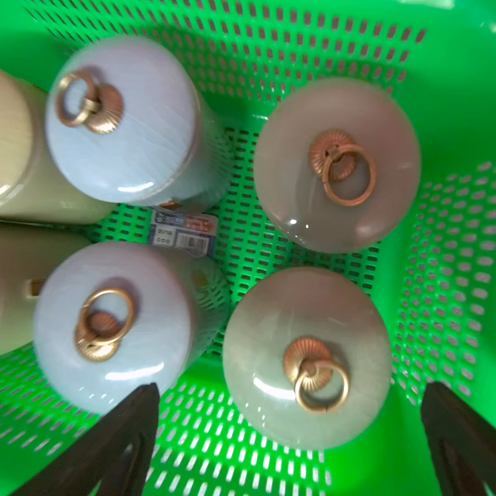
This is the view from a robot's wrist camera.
**Question:** how do i move the hand so it points straight at the green basket located at x=495, y=108, left/right and up/down
Measure in inches.
**Answer:** right: 4.0 inches / up: 3.2 inches

**Question:** How much more must the gripper move forward for its fingers to be level with the green basket located at x=495, y=108 (inches)?
**Answer:** 3.5 inches

